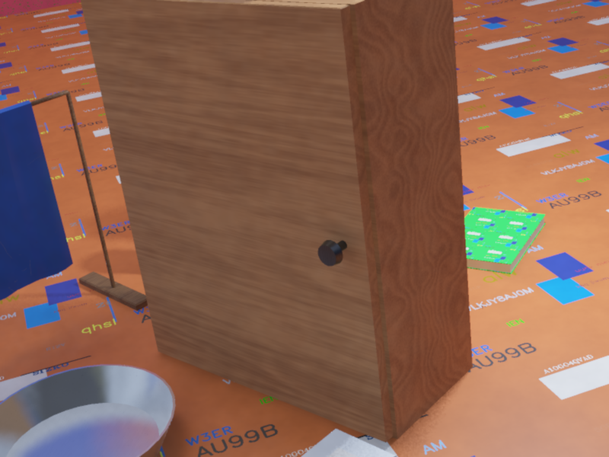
1. Going by depth from the camera, is the surface at 51,250 the nearer one relative to the surface at 42,92?
yes
2. Work out which of the book @ 499,238 and the surface at 39,388 is closer to the camera.
surface at 39,388
3. Give the depth of the surface at 471,306 relative to the camera. Give it in m.
1.31
4. How far off is the surface at 14,261 from whoever took this picture? Give it in m.
1.33
5. From the camera's point of view, is the surface at 562,173 or the surface at 405,419 farther away?
surface at 562,173
6. Estimate the true distance between the surface at 562,173 and the book @ 499,238. Give it in m.
0.31
